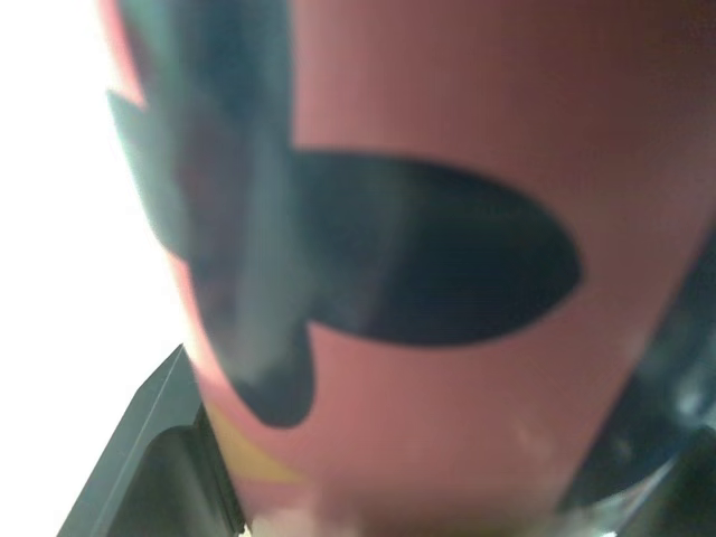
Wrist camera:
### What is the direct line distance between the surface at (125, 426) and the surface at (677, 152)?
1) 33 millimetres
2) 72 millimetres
2

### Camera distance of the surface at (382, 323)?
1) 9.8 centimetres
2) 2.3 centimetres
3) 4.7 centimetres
3

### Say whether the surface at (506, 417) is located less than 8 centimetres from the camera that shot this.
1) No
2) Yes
2

